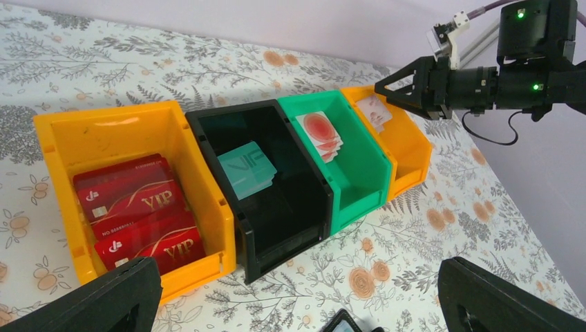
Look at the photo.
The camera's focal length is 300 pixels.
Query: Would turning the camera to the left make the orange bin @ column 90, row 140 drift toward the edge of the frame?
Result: No.
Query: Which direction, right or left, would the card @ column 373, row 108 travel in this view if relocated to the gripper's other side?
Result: Left.
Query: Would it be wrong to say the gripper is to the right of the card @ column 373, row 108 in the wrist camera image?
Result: Yes.
